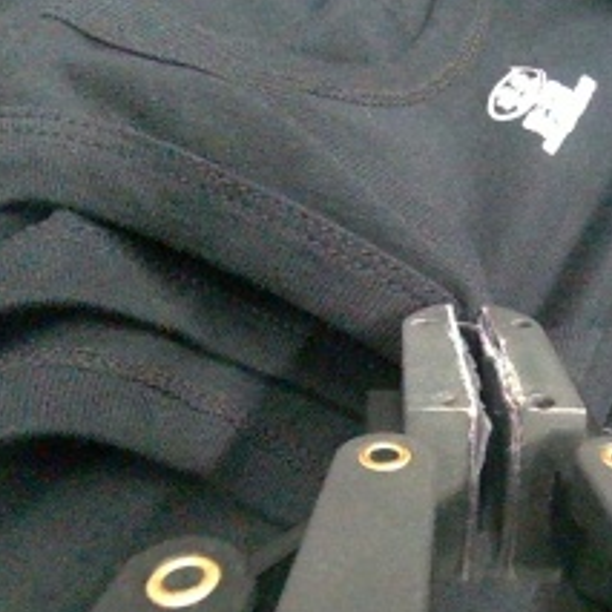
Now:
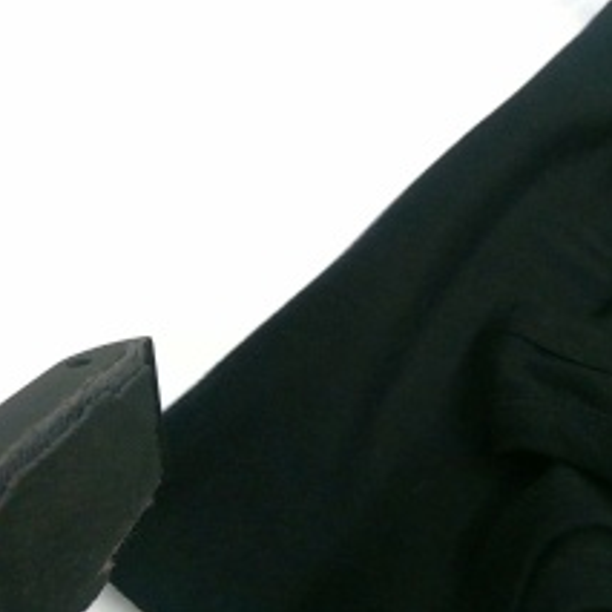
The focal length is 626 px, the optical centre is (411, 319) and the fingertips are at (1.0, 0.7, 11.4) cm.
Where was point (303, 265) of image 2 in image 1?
out of view
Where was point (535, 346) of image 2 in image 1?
[81, 33]
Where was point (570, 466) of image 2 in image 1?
[99, 224]
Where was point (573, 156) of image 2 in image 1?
out of view
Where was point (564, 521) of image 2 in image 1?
[32, 291]
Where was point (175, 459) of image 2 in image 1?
out of view
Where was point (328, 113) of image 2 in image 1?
out of view
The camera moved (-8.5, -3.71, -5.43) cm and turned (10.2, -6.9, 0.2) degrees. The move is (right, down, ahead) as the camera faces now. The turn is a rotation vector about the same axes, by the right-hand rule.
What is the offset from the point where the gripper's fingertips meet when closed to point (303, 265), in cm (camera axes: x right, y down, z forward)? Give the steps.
Match in image 1: out of view, so can't triangulate
Depth ≈ 21.5 cm
Right of the camera = (x - centre x) × depth / focal length = (303 - 411) × 21.5 / 626 = -3.7 cm
Down from the camera = (y - centre y) × depth / focal length = (265 - 319) × 21.5 / 626 = -1.9 cm
From the fingertips = (right, down, depth) - fingertips = (-3.7, -1.9, 21.5) - (1.0, 0.7, 11.4) = (-4.7, -2.6, 10.1) cm
Between the fingers? no
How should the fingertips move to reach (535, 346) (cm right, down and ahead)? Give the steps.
Match in image 1: (81, 33)
Lens distortion: small
Corrected for the turn = (81, 33) rotated by (-10.2, 6.9, -0.2) degrees = (187, 171)
Shift in x = 187 - 535 = -348 px
Pixels from centre = 187 - 411 = -224 px
Depth = (focal length × move right - pixels from centre × move ahead) / shift = (626 × (-8.5) - (-224) × (-5.43)) / (-348) = (-5321 - 1216.32) / (-348) = -6537.32 / (-348) = 18.8 cm
Right of the camera = (x - centre x) × depth / focal length = (535 - 411) × 18.8 / 626 = 3.7 cm
Down from the camera = (y - centre y) × depth / focal length = (346 - 319) × 18.8 / 626 = 0.8 cm
From the fingertips = (right, down, depth) - fingertips = (3.7, 0.8, 18.8) - (1.0, 0.7, 11.4) = (2.7, 0.1, 7.4) cm
Between the fingers? no
